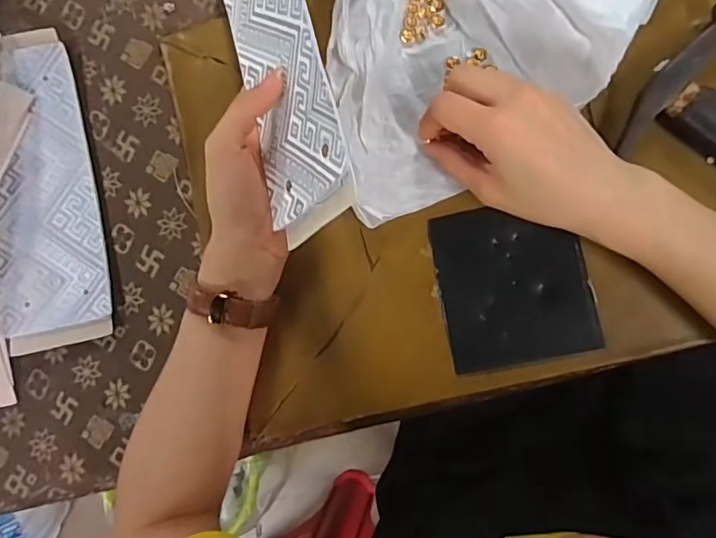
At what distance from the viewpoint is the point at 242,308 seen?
1.167 feet

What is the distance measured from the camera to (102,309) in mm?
434

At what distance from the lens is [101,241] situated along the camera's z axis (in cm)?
43.9

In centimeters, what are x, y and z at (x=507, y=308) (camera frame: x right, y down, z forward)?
(10.4, 2.7, 37.7)

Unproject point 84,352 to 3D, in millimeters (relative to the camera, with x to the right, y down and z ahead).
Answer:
(-215, 65, 444)

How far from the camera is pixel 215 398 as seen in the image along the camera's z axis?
374 millimetres

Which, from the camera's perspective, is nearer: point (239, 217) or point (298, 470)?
point (239, 217)

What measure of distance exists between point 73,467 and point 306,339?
0.708 feet

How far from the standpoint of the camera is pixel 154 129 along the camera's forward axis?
432 mm

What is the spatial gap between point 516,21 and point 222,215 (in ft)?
0.752

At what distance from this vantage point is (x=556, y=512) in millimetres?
483

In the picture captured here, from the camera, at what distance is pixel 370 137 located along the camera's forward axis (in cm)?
38.7

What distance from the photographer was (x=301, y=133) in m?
0.327

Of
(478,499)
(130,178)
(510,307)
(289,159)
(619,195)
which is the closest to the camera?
(619,195)

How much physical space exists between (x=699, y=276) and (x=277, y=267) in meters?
0.258

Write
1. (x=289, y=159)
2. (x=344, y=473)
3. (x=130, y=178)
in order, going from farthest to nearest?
(x=344, y=473) > (x=130, y=178) > (x=289, y=159)

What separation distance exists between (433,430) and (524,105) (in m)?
0.331

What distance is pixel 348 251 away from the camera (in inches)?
15.78

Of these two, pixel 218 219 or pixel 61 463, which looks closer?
pixel 218 219

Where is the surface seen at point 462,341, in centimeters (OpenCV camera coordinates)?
(7.3, 5.0, 38.2)

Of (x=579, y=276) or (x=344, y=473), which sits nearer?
(x=579, y=276)

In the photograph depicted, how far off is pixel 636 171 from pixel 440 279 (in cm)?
14.3

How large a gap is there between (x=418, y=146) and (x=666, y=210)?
0.163 metres
